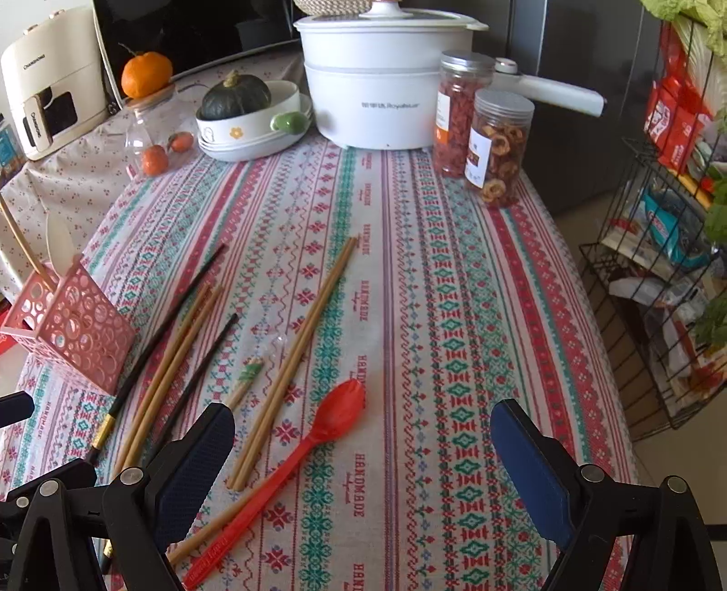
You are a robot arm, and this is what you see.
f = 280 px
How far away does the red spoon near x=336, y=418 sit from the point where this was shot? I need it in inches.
Close to 8.1 in.
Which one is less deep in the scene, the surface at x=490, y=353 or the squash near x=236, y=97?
The surface at x=490, y=353 is nearer the lens.
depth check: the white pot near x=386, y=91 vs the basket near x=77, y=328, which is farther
The farther one is the white pot.
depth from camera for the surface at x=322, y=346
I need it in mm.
It's 249 mm away.
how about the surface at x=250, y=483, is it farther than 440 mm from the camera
Nope.
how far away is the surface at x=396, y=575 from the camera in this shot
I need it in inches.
It's 5.8 in away.
